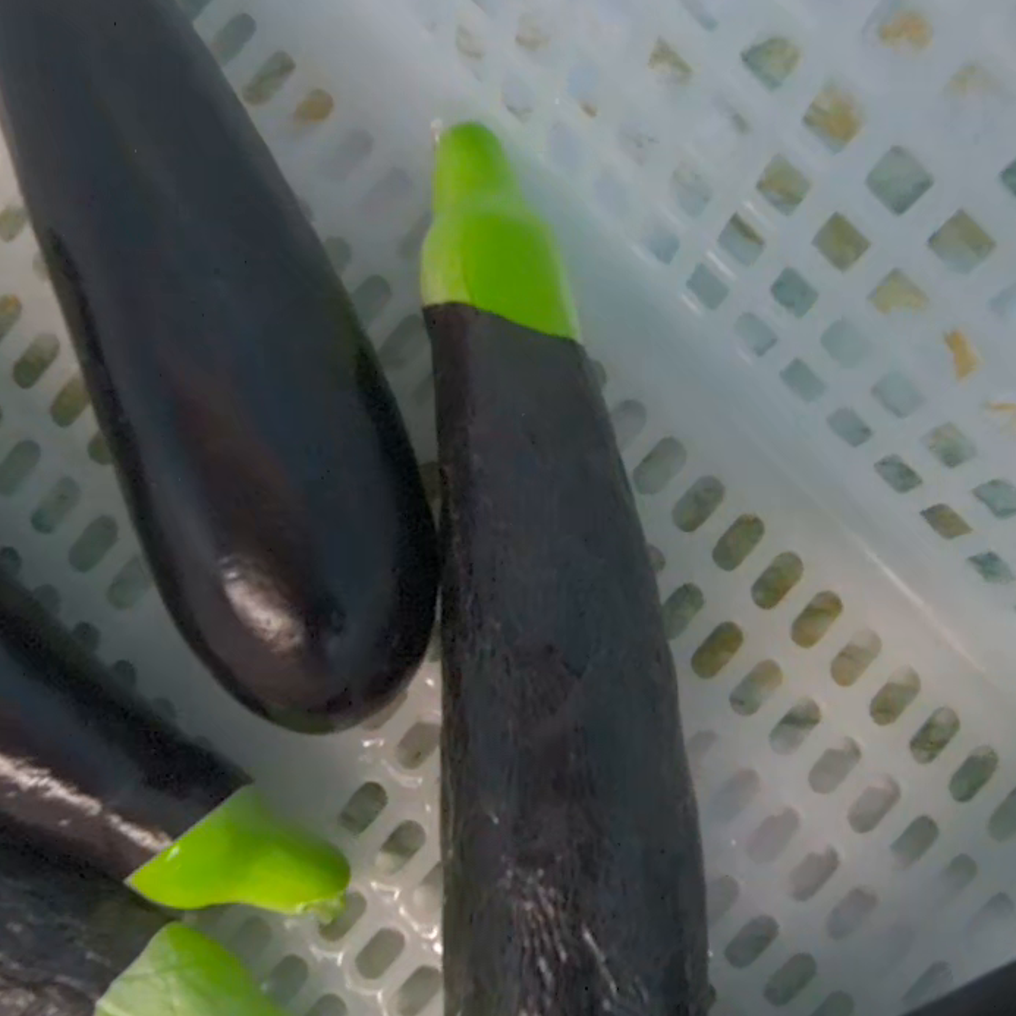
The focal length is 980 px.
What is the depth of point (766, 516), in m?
0.18
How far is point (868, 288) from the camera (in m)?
0.14
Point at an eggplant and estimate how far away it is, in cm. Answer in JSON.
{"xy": [248, 415], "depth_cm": 13.9}
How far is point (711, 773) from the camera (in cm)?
17.9
